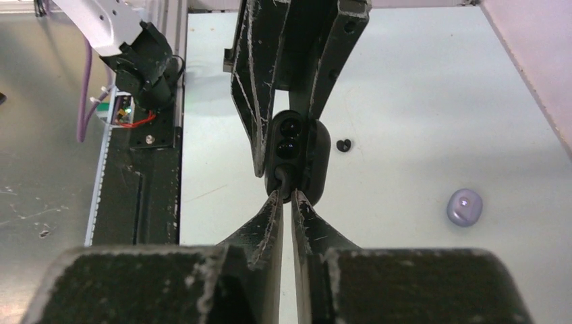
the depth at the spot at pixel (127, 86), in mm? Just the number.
433
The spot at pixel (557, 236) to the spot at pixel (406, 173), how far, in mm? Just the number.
258
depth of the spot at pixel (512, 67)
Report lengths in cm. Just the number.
63.0
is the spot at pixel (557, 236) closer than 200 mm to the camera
no
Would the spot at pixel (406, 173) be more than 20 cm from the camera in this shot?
yes
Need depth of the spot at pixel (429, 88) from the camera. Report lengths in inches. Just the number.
23.1
